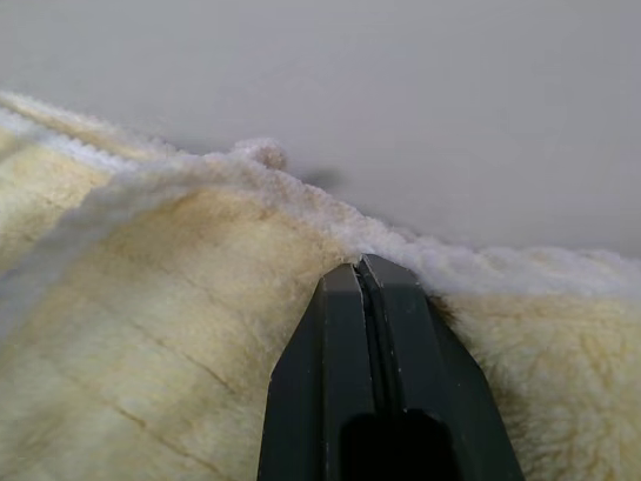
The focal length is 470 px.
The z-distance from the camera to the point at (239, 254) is 4.0 inches.
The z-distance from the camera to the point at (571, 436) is 2.7 inches.
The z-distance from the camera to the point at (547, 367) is 2.9 inches.
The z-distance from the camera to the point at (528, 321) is 3.1 inches.
